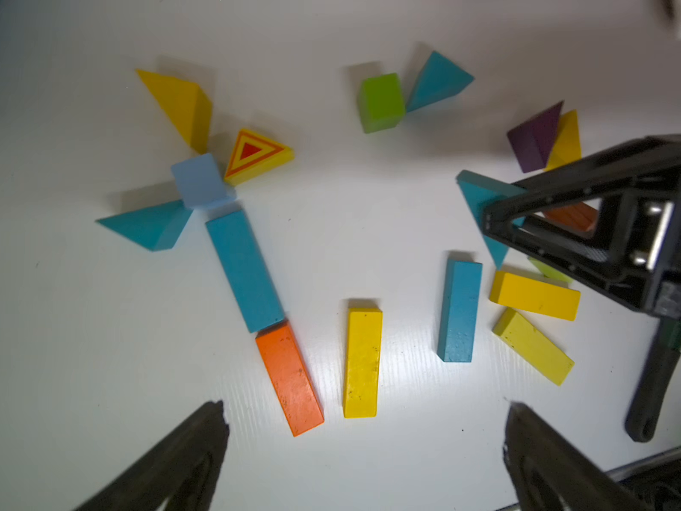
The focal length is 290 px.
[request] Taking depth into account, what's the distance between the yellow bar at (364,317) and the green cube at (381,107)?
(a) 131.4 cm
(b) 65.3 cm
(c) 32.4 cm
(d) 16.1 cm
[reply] (d) 16.1 cm
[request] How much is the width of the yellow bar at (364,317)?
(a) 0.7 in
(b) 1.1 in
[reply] (b) 1.1 in
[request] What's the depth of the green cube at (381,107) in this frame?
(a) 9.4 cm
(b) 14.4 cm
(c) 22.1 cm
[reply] (c) 22.1 cm
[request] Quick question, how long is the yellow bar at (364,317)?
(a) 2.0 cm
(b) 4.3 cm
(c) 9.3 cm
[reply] (c) 9.3 cm
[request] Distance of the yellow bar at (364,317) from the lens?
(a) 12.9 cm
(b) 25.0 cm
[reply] (b) 25.0 cm
